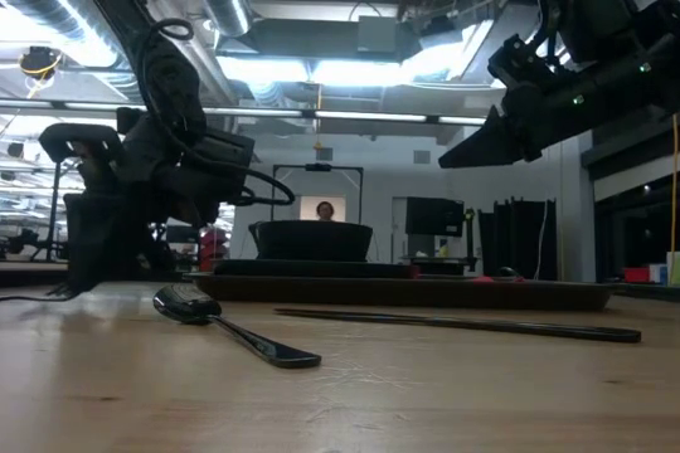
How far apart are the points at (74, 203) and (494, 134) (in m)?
0.390
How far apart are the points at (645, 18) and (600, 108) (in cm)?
9.0
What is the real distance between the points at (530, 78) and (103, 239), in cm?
40.8
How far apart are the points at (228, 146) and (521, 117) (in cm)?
30.3
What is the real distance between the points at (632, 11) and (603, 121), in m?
0.106
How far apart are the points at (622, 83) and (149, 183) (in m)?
0.437
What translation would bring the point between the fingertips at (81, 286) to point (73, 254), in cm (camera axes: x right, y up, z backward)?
-1.0, 2.5, -0.6
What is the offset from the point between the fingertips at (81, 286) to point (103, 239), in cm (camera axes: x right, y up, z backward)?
1.1, 3.8, -1.2
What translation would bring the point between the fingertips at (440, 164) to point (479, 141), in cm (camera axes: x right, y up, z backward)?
3.3, 1.8, 2.9
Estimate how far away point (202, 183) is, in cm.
38.7
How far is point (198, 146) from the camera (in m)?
0.443
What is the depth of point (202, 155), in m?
0.443
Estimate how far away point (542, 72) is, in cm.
38.7
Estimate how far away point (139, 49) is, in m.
0.435
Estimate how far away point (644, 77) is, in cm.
36.1
